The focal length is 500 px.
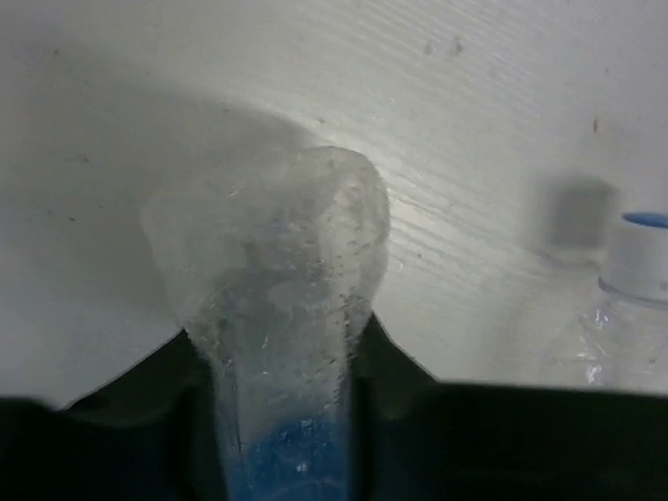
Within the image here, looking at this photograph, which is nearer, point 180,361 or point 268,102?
point 180,361

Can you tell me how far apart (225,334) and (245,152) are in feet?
0.17

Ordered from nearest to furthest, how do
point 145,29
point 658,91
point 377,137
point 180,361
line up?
point 180,361 < point 145,29 < point 377,137 < point 658,91

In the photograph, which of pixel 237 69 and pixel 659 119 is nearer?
pixel 237 69

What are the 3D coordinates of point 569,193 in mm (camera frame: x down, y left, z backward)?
(-19, -79, -171)

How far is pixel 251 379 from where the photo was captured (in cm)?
12.0

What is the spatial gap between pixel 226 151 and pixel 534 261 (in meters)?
0.11

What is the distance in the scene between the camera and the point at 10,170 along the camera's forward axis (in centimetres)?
12.4

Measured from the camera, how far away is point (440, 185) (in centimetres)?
15.8

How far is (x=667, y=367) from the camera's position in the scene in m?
0.17

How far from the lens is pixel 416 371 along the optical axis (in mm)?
89

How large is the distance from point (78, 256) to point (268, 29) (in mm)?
81

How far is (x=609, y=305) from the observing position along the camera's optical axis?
0.17m

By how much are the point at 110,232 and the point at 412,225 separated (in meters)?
0.09

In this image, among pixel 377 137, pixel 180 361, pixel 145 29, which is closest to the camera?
pixel 180 361

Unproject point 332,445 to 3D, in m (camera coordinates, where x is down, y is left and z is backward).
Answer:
(0.047, 0.001, -0.118)

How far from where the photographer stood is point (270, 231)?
0.431 feet

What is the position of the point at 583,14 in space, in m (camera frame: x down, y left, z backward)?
(-0.072, -0.076, -0.154)

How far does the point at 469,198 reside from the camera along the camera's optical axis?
16.2 centimetres

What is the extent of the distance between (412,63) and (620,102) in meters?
0.07

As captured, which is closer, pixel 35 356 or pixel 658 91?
pixel 35 356

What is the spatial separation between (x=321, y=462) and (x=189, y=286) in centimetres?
5.6

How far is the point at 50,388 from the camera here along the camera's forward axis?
14.2 cm
